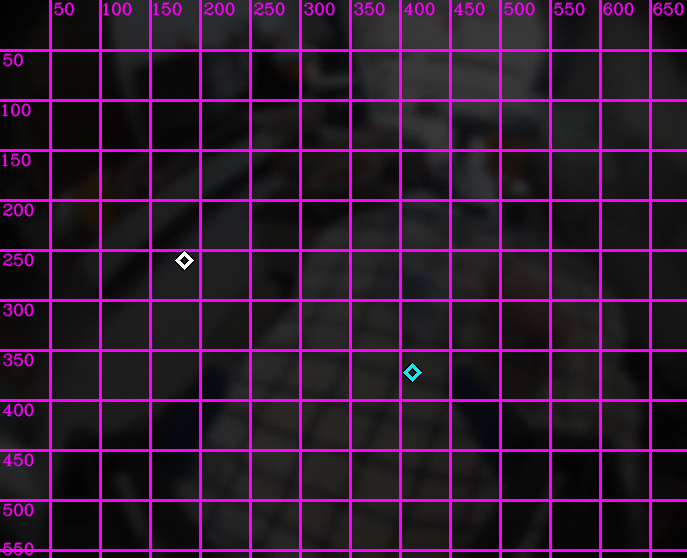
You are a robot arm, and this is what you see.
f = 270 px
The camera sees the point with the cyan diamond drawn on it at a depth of two hundred eighty-nine millimetres.
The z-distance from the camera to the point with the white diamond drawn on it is one thousand two hundred ninety-nine millimetres.
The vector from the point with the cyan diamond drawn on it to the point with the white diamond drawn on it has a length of one thousand four hundred two millimetres.
